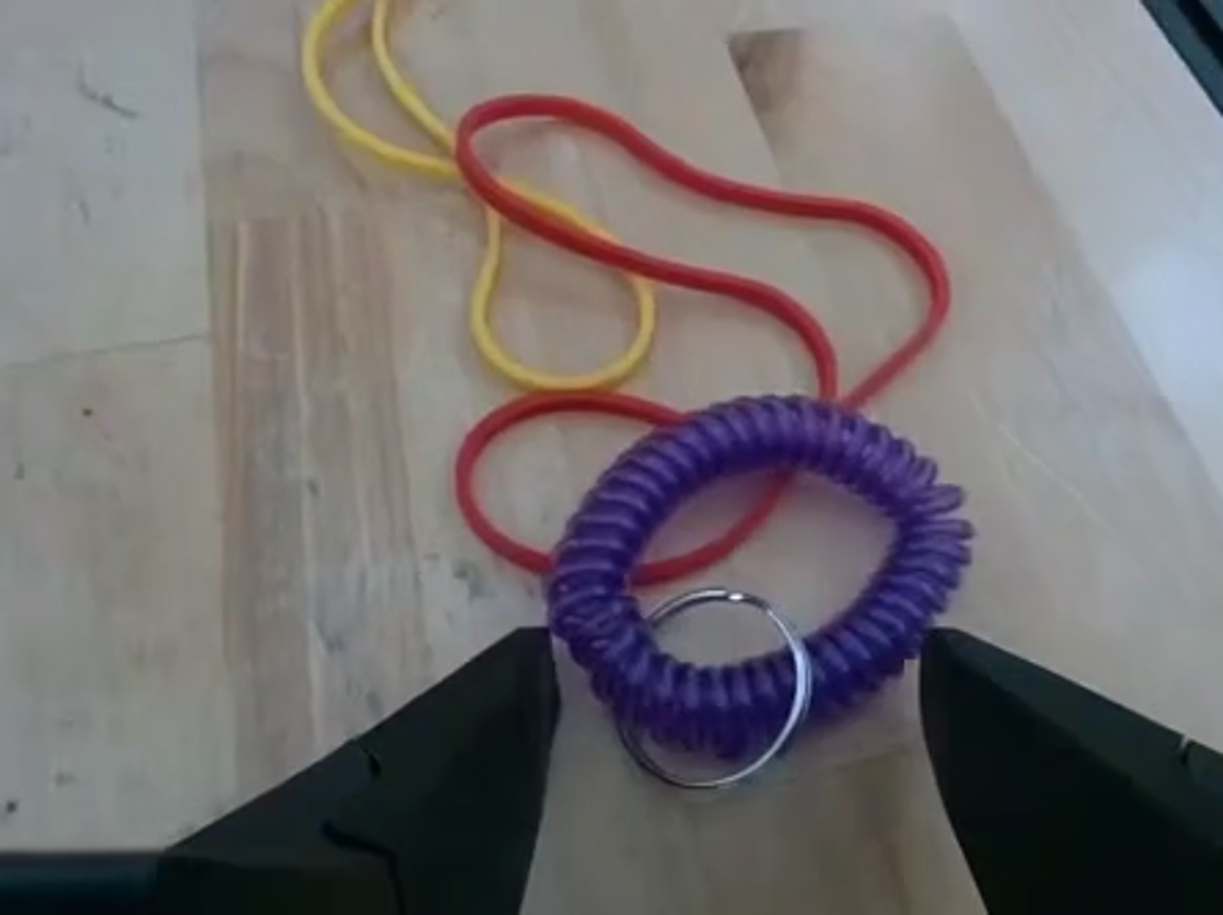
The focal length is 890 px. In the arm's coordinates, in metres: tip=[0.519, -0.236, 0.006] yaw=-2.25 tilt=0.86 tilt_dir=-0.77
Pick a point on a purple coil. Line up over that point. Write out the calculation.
Purple coil: at (710, 710)
Spot straight below the gripper: (729, 658)
Offset right in the picture ≈ -0.003 m
Offset up in the picture ≈ -0.008 m
Picture right, in the arm's axes = (cos(yaw), sin(yaw)) = (cos(-2.25), sin(-2.25)) = (-0.628, -0.778)
Picture up, in the arm's axes = (-sin(yaw), cos(yaw)) = (0.778, -0.628)
Move = offset right × picture right + offset up × picture up = -0.003 × (-0.628, -0.778) + (-0.008) × (0.778, -0.628) = (-0.004, 0.007) m
Target = tip + move = (0.519, -0.236) + (-0.004, 0.007) = (0.515, -0.229) m
Length of the move = √((-0.004)² + 0.007²) = 0.008 m
Lined up to begin with (within 0.02 m)? 0.008 < 0.02, so yes
